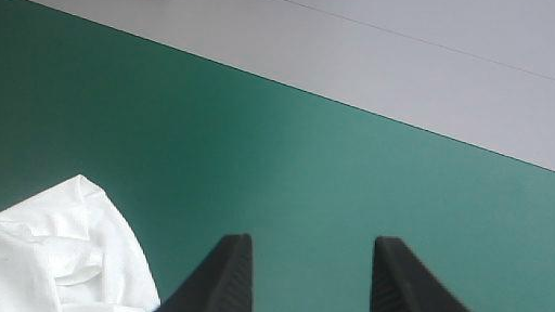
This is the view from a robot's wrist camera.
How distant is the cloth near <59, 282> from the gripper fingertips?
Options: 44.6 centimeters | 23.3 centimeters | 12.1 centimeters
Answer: 44.6 centimeters
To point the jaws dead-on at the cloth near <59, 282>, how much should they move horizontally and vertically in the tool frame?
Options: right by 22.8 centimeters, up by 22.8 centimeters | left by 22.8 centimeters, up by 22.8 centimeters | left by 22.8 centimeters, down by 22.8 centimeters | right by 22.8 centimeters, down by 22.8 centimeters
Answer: left by 22.8 centimeters, down by 22.8 centimeters
